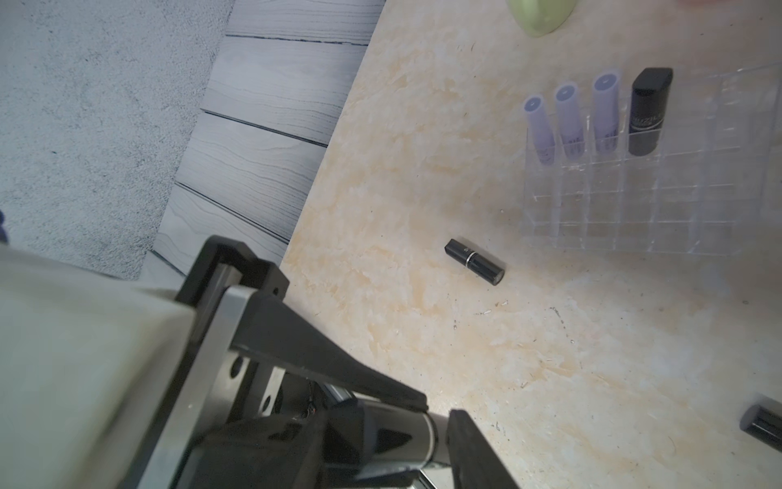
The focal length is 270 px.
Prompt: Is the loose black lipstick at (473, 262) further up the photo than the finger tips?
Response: yes

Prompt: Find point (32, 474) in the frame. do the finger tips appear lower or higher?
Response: higher

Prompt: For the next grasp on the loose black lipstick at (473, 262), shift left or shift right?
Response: right

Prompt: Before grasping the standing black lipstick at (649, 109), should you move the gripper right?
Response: yes

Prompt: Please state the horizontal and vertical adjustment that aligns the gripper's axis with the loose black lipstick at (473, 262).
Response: right: 9.8 cm, down: 5.5 cm

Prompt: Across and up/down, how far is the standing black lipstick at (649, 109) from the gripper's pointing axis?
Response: right: 18.9 cm, up: 9.1 cm

